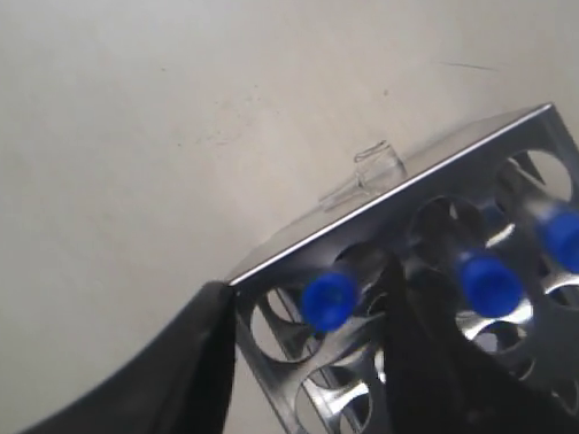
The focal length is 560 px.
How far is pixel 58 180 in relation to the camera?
25.1 centimetres

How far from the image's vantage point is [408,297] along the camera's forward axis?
0.354 feet

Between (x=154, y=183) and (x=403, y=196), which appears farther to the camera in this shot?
(x=154, y=183)

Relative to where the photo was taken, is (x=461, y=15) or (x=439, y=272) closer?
(x=439, y=272)

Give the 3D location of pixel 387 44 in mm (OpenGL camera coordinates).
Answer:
(42, 74, -236)

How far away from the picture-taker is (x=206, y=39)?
242 mm

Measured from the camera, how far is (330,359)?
16.2 cm

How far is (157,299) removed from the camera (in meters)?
0.25

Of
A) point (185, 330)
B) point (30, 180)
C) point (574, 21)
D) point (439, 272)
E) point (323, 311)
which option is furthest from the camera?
point (30, 180)

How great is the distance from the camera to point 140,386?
0.08 meters

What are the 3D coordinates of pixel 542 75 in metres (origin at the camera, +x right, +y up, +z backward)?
(0.107, 0.060, -0.232)

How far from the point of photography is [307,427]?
169 mm

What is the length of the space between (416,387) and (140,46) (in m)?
0.20

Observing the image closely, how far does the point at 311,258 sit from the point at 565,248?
0.07m

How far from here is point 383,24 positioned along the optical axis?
0.773ft

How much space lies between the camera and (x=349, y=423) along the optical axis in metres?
0.17

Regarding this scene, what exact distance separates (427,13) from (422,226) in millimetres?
118

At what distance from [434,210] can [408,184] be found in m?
0.01

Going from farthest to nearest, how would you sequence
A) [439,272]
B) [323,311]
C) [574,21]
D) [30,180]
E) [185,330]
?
[30,180], [574,21], [439,272], [323,311], [185,330]

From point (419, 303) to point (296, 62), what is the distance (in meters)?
0.16

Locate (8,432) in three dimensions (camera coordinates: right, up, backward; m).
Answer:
(-0.121, -0.092, -0.261)

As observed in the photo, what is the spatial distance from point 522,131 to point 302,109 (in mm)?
107

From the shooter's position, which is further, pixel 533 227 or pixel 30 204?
pixel 30 204
